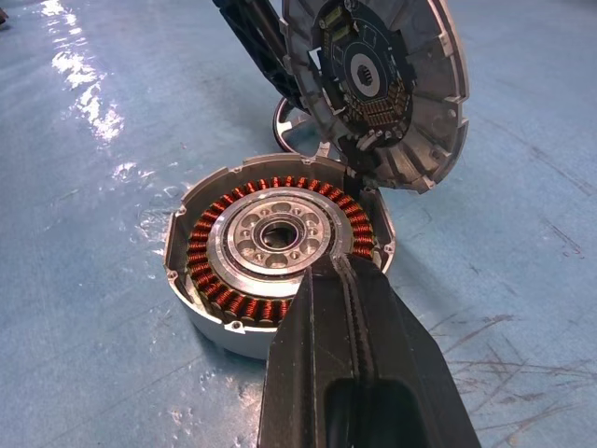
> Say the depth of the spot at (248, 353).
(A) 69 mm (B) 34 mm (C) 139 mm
C
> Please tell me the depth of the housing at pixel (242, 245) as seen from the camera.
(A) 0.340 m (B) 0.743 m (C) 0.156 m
C
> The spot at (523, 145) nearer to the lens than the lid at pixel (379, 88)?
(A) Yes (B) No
B
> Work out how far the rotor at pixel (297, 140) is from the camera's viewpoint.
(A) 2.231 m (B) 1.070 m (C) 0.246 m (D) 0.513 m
C
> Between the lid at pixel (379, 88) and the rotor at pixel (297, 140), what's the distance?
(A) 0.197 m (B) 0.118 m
B
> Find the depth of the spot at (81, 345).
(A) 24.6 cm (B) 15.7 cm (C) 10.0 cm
B
